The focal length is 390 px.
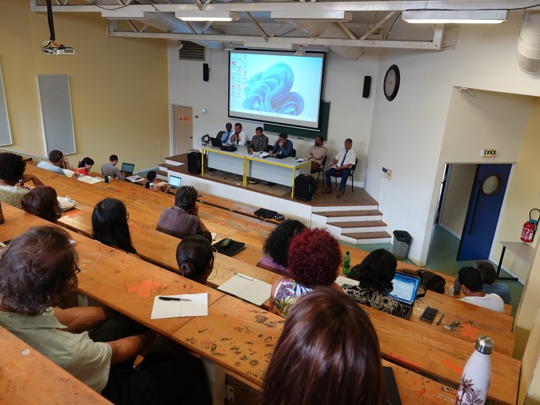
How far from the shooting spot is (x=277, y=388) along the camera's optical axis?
949mm

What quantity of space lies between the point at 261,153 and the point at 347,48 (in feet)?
8.65

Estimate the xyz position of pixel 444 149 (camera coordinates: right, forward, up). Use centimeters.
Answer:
(249, 556, 76)

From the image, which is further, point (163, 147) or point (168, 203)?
point (163, 147)

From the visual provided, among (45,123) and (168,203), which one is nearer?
(168,203)

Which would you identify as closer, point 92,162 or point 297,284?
point 297,284

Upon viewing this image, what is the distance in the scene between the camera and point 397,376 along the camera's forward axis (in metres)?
1.47

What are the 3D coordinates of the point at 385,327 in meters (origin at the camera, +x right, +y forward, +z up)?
(0.58, 1.97, -0.63)

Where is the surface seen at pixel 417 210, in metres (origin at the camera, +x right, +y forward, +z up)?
(2.33, 6.18, -0.13)

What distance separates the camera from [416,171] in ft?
20.3

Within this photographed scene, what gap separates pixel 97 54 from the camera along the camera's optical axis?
900cm

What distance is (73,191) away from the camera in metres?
4.89

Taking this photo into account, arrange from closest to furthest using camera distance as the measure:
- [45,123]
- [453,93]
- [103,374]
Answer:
[103,374], [453,93], [45,123]

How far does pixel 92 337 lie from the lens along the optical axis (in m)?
1.63

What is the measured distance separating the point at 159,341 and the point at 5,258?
2.50ft

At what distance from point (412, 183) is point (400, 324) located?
4677 millimetres

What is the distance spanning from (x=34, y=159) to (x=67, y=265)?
8.08 meters

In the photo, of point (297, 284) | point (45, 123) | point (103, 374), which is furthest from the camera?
point (45, 123)

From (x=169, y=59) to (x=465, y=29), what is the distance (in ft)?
25.5

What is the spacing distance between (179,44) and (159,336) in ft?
32.0

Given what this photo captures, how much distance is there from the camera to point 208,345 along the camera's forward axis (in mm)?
1458

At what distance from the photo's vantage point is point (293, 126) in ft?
29.7

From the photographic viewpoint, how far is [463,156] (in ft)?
18.6
